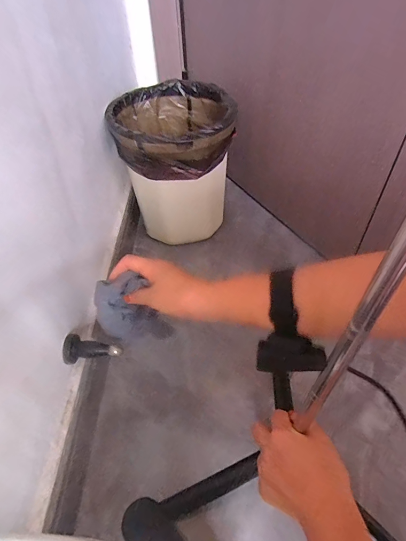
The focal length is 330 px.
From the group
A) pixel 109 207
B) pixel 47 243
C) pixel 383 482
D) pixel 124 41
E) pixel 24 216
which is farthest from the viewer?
pixel 124 41

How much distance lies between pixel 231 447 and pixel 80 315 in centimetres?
31.9

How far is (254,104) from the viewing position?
856 mm

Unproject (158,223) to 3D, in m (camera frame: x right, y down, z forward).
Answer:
(-0.104, -0.108, 0.772)

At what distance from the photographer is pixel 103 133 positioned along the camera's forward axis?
2.222 feet

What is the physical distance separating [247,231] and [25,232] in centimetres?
59.0

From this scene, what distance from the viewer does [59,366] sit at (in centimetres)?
45.6

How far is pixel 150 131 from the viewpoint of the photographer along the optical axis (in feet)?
2.634

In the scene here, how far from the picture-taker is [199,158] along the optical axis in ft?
2.084

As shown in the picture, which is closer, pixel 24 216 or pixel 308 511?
pixel 308 511

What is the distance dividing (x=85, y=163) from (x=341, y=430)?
1.973 feet

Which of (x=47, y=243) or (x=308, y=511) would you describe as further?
(x=47, y=243)

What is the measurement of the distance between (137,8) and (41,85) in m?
0.725

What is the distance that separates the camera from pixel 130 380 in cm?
61.4

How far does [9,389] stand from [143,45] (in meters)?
1.024

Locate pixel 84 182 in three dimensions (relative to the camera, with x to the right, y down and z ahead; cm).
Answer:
(-19.6, -14.6, 55.1)

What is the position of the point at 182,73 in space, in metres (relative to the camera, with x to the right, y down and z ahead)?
(-0.063, -0.600, 1.014)

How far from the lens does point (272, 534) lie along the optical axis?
1.455 feet

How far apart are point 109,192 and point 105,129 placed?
0.129 m

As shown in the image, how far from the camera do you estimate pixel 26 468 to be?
374 mm

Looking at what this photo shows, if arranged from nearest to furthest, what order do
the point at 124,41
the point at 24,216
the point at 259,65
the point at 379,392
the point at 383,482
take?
the point at 24,216 → the point at 383,482 → the point at 379,392 → the point at 259,65 → the point at 124,41

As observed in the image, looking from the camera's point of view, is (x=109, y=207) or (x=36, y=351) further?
(x=109, y=207)

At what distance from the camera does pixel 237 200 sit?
964mm
